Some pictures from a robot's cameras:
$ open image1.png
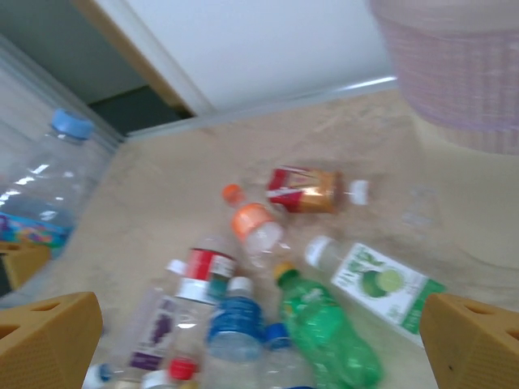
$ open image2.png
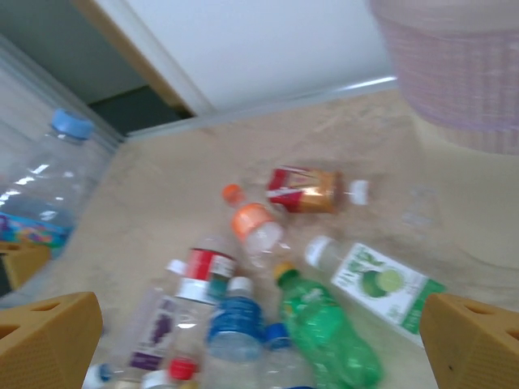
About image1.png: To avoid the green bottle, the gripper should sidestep left.
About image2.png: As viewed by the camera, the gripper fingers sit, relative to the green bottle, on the left.
